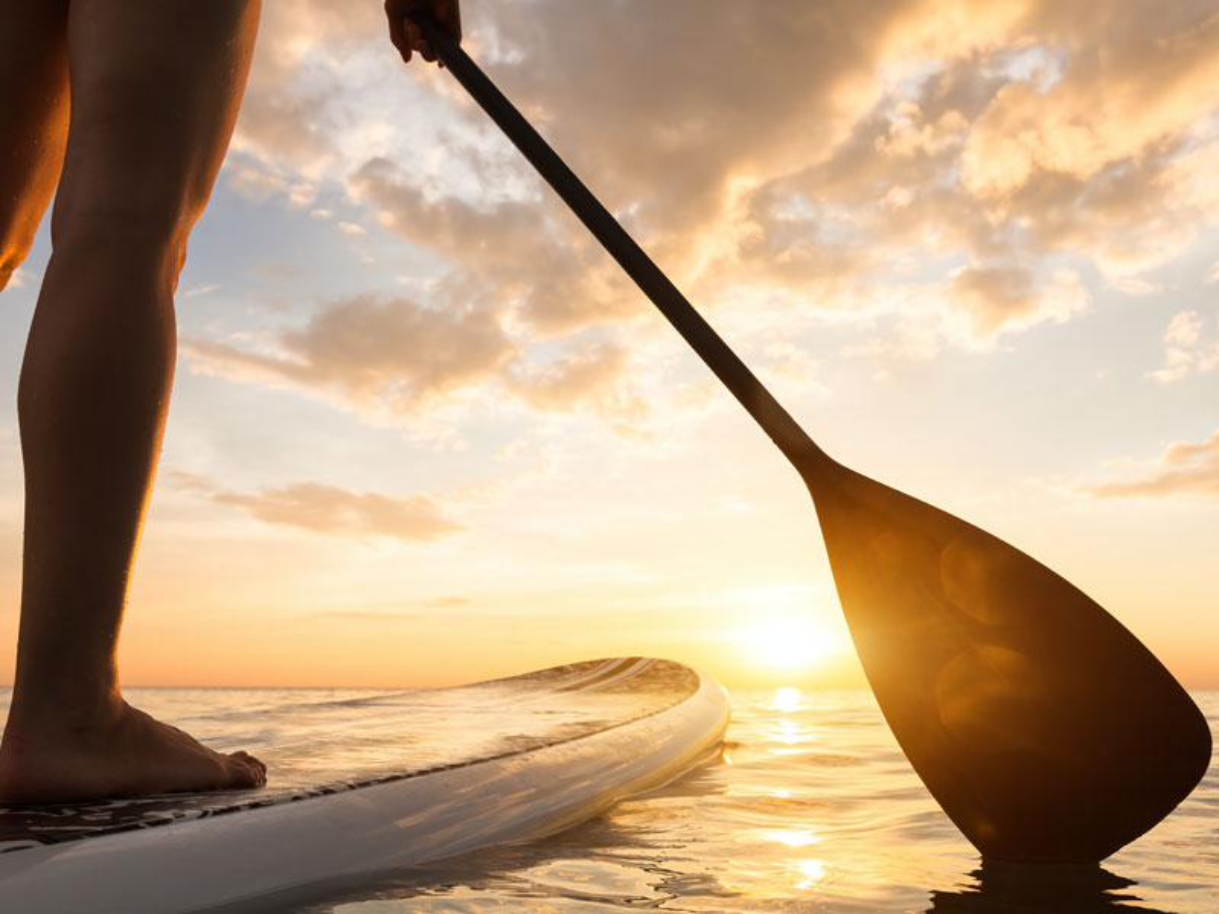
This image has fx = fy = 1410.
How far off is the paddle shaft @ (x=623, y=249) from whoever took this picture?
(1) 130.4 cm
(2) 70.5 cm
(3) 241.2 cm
1
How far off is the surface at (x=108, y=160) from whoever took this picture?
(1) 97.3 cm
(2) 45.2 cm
1
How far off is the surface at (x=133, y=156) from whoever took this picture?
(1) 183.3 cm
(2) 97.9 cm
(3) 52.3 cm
2
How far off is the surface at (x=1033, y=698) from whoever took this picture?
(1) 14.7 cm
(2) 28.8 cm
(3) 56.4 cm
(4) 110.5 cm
4
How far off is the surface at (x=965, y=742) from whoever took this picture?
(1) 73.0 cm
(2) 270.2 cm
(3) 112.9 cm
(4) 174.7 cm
3
